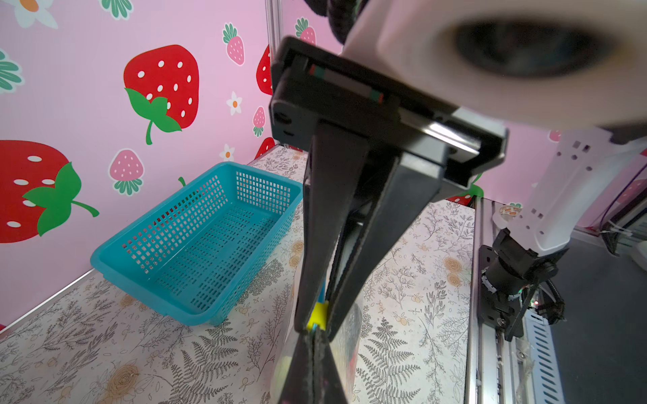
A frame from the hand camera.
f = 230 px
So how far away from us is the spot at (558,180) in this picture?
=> ~12.0 in
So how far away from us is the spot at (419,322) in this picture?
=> ~16.9 in
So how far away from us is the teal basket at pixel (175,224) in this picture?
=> ~20.2 in
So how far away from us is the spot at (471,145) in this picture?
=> ~3.7 in
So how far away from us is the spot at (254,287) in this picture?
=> ~18.5 in
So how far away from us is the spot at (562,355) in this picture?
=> ~15.5 in
